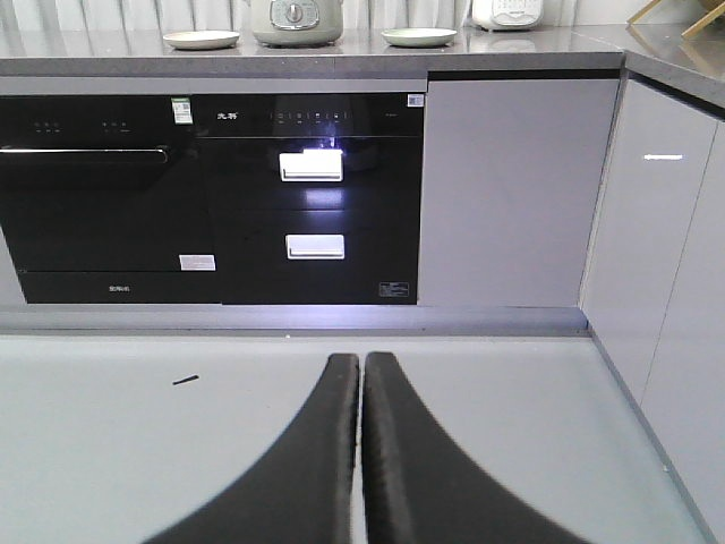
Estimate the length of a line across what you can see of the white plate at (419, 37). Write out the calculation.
Actual size ≈ 17.5 cm
Edge pixels: (384, 37), (453, 37)
Apparent size = 453 - 384 = 69 px
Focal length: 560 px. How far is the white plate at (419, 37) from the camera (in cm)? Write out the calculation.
Distance from the camera = focal length * actual size / apparent size = 560 * 17.5 / 69 = 142.0 cm
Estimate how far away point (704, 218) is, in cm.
98.9
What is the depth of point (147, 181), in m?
1.505
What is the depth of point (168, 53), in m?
1.395
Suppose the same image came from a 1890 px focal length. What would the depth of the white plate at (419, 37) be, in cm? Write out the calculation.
Distance from the camera = focal length * actual size / apparent size = 1890 * 17.5 / 69 = 479.3 cm
